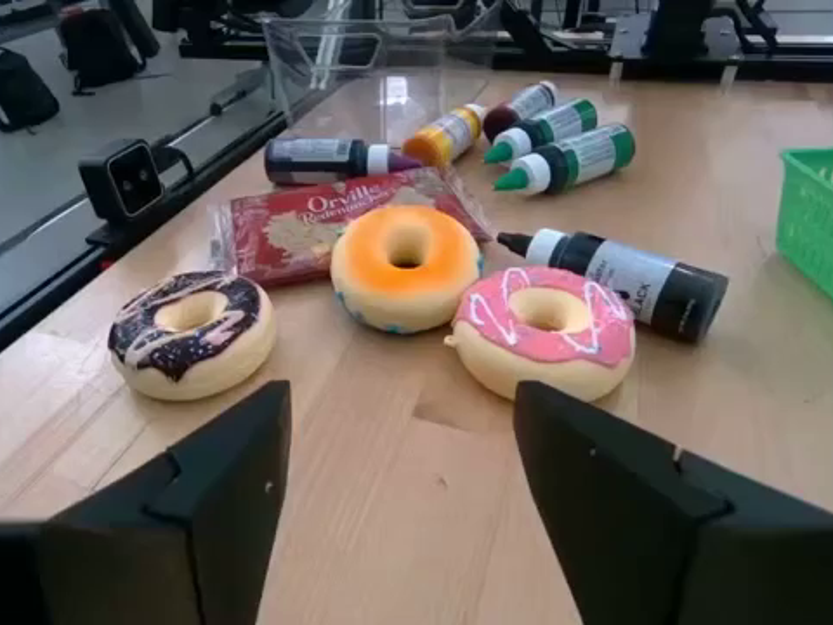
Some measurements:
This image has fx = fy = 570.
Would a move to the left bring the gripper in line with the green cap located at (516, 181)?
No
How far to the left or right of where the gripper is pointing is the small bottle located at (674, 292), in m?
Right by 0.142 m
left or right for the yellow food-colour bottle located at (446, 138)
Right
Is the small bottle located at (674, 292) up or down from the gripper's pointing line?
Down
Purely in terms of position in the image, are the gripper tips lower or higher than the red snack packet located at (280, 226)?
Lower
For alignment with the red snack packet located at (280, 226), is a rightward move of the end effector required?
No
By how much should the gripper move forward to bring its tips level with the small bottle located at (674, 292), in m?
Approximately 0.161 m
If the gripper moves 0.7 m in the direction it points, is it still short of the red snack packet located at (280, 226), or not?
No
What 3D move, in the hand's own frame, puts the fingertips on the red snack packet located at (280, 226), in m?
Left by 0.062 m / down by 0.025 m / forward by 0.273 m
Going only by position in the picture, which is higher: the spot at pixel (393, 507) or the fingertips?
The fingertips
